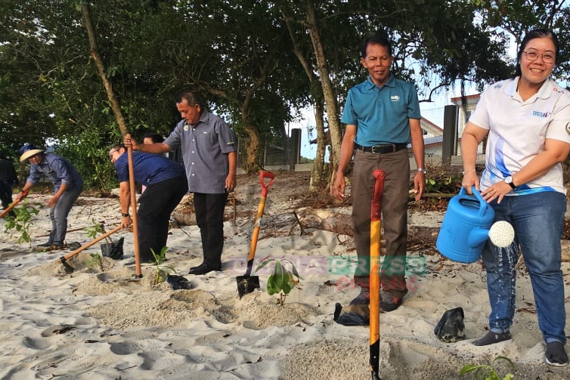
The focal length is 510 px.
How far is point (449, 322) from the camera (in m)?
3.082
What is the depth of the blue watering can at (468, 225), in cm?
259.8
